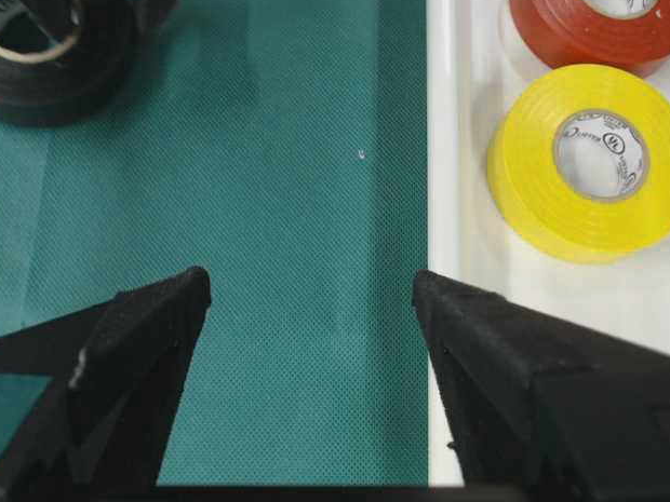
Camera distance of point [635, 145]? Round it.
approx. 26 cm
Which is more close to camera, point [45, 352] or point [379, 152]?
point [45, 352]
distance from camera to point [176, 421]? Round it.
approx. 24 cm
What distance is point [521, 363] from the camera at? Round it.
approx. 10 cm
